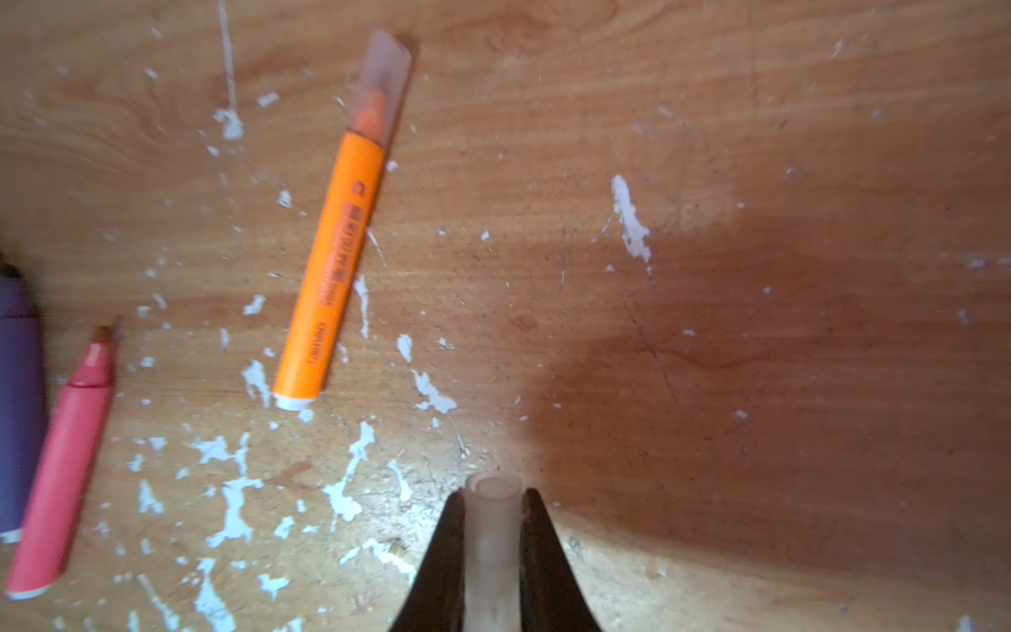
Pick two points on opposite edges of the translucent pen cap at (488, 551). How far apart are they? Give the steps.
Actual span ≈ 1.1 cm
Opposite edges: (464, 551), (519, 551)
Span in the image = 519 − 464 = 55 px
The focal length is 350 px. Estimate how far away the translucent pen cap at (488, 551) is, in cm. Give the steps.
Depth = focal length × actual span ÷ span in the image = 350 × 1.1 ÷ 55 = 7.0 cm
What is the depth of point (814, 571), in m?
0.103
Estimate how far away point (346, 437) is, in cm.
14.0
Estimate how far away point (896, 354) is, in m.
0.100
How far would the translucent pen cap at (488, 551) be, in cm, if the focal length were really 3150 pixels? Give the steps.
Depth = focal length × actual span ÷ span in the image = 3150 × 1.1 ÷ 55 = 63.0 cm
